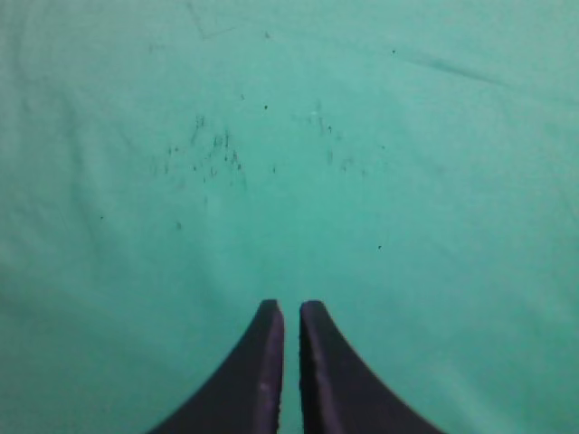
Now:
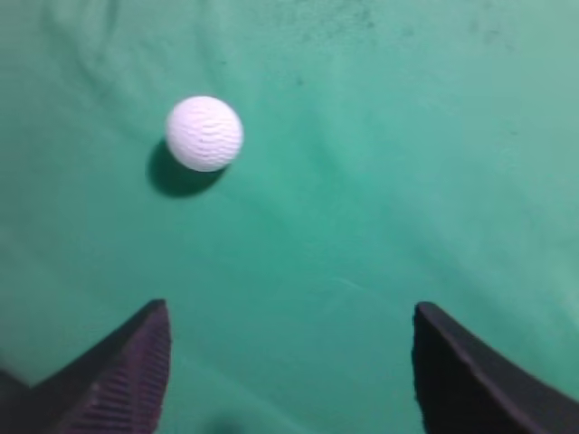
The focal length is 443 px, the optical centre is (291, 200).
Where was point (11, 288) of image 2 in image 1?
out of view
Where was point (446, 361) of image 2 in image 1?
on the gripper
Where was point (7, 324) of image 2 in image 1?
out of view
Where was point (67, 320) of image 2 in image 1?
out of view
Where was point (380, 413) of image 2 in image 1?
out of view
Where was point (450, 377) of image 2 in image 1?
on the gripper
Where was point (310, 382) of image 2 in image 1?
out of view
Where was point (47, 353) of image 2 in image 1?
out of view
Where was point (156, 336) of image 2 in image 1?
on the gripper
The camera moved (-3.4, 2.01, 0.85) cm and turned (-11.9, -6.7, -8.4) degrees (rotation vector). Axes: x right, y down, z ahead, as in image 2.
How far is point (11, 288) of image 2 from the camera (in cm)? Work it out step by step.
Same point in image 1: out of view, so can't triangulate
Depth ≈ 22.8 cm
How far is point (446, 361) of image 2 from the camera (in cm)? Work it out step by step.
Same point in image 1: it moves with the camera, so can't triangulate
Depth ≈ 9.4 cm
